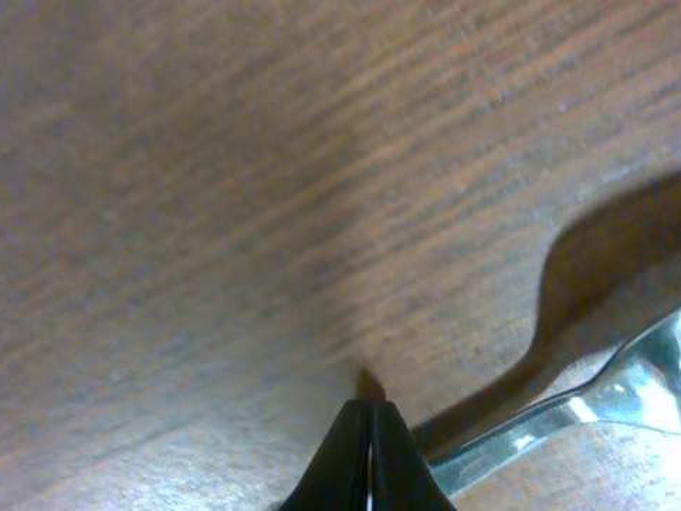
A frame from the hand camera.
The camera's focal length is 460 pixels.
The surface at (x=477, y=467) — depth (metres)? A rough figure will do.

approximately 0.10m

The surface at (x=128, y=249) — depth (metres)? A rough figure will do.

approximately 0.10m

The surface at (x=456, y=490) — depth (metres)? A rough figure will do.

approximately 0.10m

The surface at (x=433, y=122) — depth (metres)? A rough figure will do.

approximately 0.08m

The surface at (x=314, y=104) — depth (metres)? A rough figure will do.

approximately 0.08m

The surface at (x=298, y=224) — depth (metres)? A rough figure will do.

approximately 0.09m

